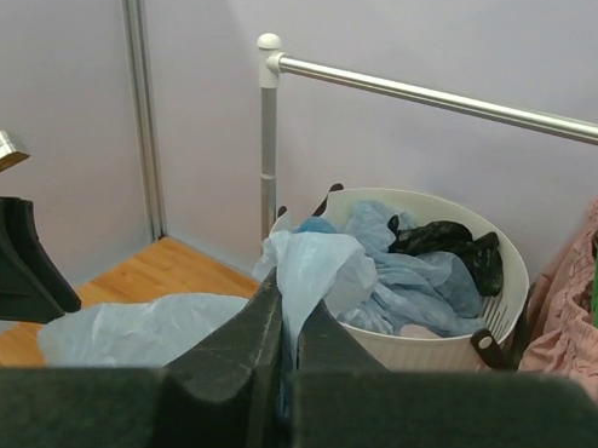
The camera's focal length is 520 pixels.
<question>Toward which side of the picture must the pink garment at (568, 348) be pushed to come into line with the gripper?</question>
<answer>left</answer>
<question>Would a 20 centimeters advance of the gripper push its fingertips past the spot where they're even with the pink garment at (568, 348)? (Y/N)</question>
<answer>Y</answer>
